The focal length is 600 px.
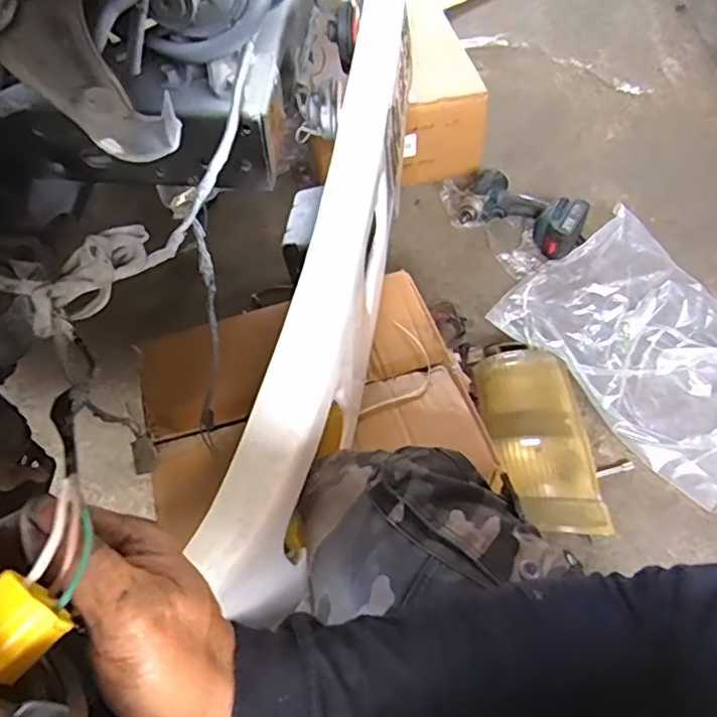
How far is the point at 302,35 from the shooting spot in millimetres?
820

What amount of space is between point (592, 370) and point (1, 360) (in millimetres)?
881

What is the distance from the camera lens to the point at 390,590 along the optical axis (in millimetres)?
458

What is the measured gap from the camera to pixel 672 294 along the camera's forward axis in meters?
1.11

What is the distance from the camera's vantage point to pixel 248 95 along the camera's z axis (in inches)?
24.91

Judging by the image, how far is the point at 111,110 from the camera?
0.47 metres

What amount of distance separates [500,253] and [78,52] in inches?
36.03

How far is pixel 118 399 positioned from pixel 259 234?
0.44 meters

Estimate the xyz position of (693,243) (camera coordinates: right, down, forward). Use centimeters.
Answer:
(70.6, -24.3, 126.2)

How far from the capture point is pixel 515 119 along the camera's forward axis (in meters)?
1.42

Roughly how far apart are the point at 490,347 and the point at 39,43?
789 mm

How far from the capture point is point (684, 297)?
1.11 meters

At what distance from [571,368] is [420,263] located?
0.35m

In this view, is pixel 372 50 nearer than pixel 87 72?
No

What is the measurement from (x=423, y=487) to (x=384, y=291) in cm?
45.3

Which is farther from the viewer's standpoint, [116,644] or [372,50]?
[372,50]

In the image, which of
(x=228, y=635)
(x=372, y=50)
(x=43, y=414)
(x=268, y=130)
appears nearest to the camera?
(x=228, y=635)

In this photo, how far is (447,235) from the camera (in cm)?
119.8

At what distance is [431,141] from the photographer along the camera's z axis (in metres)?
1.20

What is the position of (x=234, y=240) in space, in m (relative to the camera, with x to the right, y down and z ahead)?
(-0.258, -0.245, 1.239)

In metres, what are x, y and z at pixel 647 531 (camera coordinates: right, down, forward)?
(0.423, 0.253, 0.878)

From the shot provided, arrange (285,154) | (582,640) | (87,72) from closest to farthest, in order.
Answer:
(582,640) < (87,72) < (285,154)

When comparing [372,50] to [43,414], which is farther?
[43,414]
